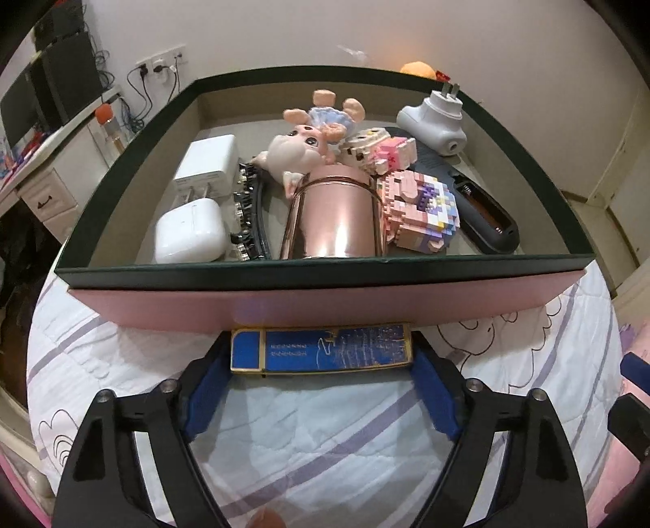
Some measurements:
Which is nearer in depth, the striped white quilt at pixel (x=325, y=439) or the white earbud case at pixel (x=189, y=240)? the striped white quilt
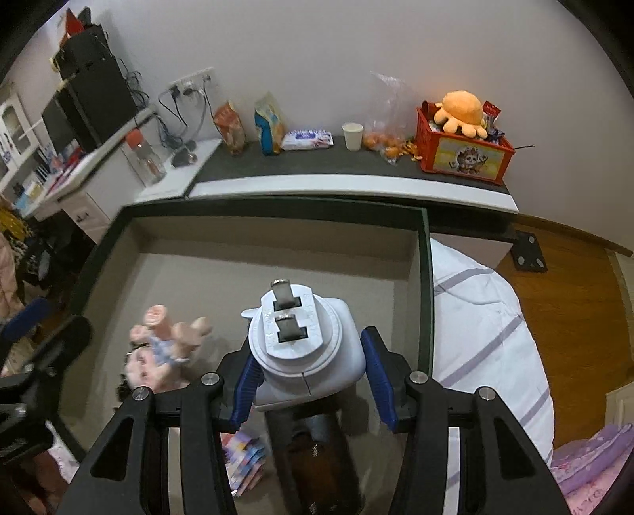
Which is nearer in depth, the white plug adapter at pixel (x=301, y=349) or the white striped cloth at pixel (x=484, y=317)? the white plug adapter
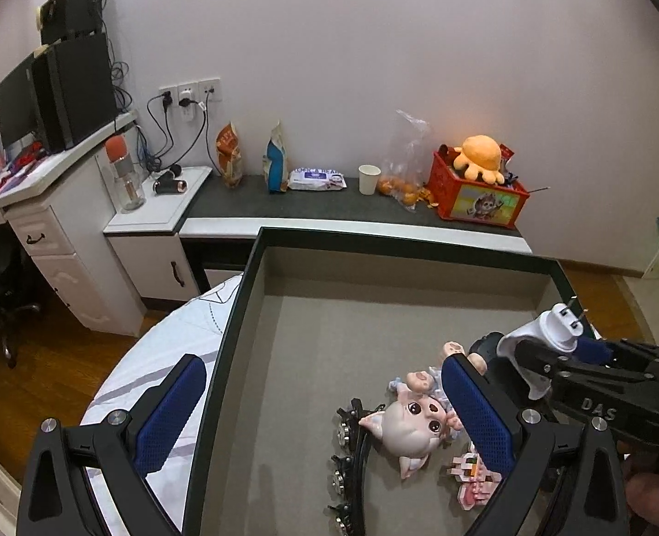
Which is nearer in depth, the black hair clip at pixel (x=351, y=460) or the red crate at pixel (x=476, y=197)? the black hair clip
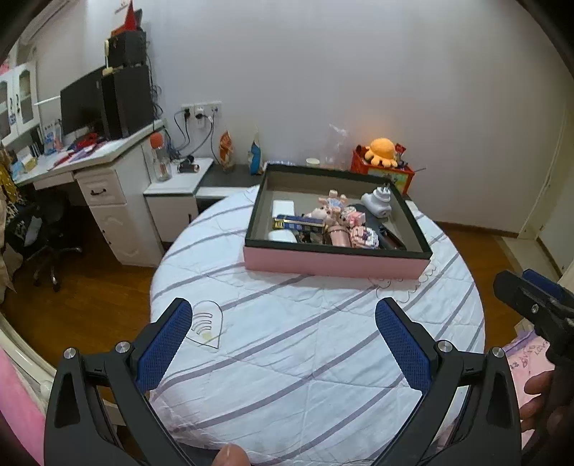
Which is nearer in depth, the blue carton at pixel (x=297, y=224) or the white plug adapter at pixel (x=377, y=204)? the blue carton
